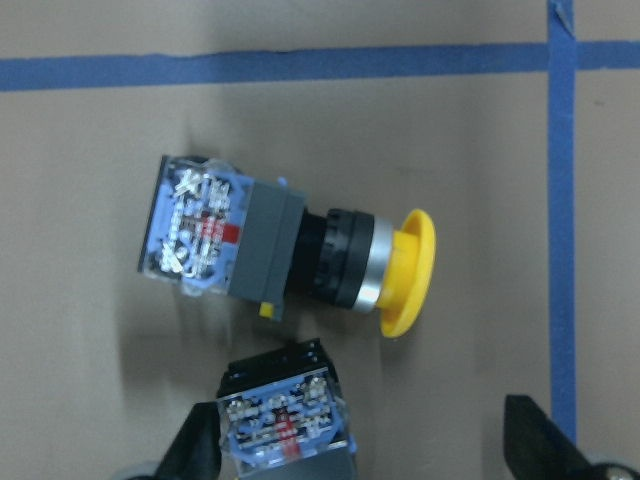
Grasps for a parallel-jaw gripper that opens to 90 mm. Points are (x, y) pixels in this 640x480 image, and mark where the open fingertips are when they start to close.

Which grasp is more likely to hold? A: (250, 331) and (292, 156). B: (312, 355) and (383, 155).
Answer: A

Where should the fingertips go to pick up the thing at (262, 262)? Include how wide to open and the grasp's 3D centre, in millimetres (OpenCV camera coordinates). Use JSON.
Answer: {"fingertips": [[288, 326], [313, 174]], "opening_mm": 50, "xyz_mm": [-7, 3, 150]}

